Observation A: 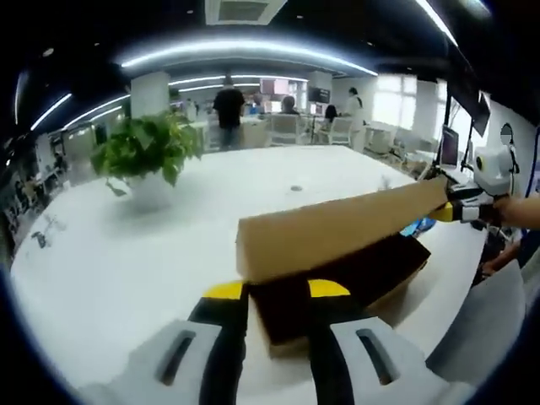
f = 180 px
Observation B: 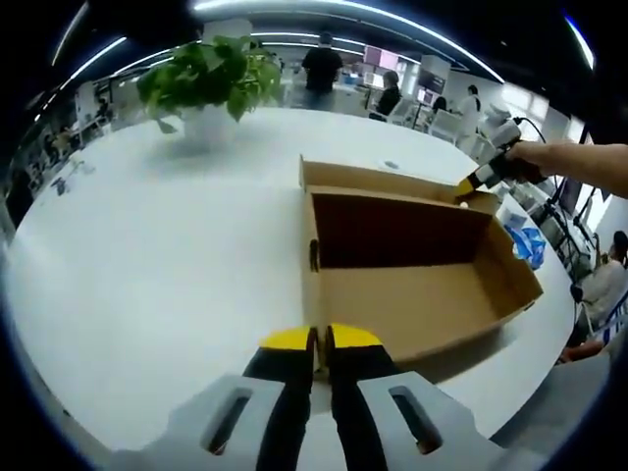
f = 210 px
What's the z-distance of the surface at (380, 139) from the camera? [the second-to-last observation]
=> approximately 4.03 metres
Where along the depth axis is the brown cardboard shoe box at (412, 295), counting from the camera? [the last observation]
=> approximately 0.21 metres
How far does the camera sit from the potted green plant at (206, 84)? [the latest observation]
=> approximately 0.28 metres
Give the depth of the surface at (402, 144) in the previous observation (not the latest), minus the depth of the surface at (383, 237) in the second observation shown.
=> 3.40 metres
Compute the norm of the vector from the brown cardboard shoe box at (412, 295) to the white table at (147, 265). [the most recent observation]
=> approximately 0.33 metres
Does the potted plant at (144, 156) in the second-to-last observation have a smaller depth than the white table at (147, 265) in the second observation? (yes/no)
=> no
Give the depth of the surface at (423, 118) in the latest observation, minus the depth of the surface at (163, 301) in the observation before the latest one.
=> 2.83 metres
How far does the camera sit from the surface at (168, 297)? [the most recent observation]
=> approximately 0.18 metres
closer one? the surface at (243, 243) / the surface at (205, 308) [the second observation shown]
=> the surface at (205, 308)
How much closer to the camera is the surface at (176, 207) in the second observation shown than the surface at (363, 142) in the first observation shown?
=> 3.44 metres
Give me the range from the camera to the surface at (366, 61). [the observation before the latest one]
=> approximately 3.35 metres
